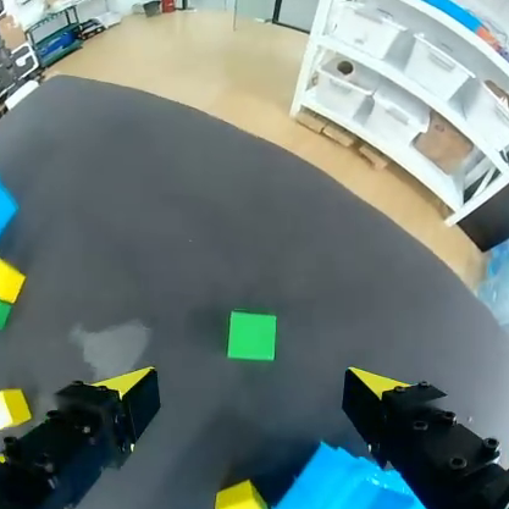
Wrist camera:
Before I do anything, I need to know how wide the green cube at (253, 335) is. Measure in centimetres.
2.9 centimetres wide.

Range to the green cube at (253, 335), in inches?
Roughly 6.3 inches from the viewpoint.

